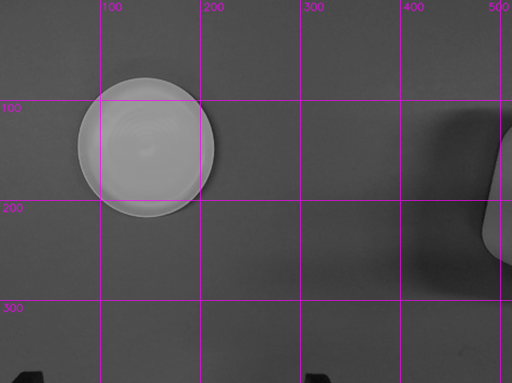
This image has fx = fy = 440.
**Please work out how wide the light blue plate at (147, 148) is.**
~187 millimeters

